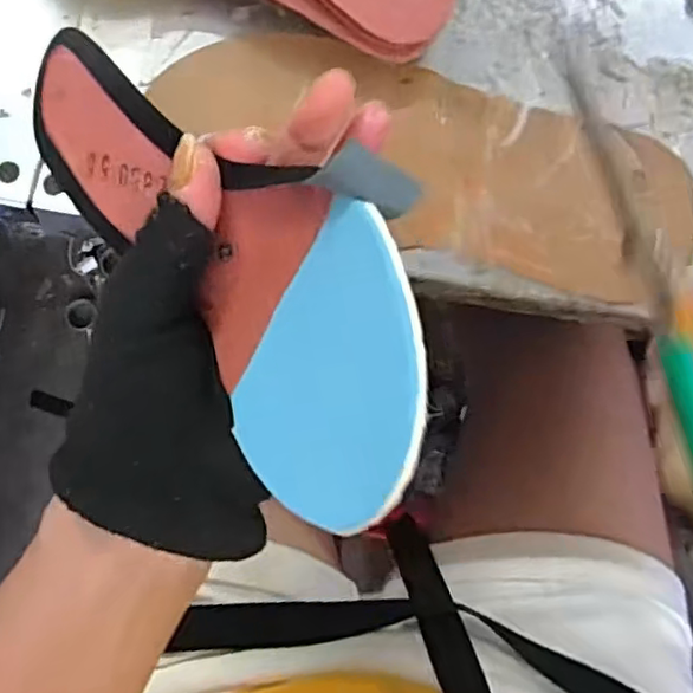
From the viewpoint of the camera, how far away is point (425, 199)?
0.34 metres

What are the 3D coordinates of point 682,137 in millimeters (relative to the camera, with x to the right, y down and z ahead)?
(149, -100, 354)

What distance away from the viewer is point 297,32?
0.34 meters

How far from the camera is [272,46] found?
33.4 centimetres

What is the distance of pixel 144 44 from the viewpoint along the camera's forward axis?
0.32m

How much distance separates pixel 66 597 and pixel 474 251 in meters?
0.22

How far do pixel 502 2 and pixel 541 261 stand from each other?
0.414 feet

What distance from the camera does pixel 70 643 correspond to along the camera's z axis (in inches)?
9.09

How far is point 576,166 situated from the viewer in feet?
1.14

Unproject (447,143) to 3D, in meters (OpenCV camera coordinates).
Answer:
(0.043, -0.096, 0.337)

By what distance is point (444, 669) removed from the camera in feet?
1.37

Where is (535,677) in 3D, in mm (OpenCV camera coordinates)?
(93, 169, 446)

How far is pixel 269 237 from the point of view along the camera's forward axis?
0.708 ft

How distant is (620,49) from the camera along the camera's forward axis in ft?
1.16
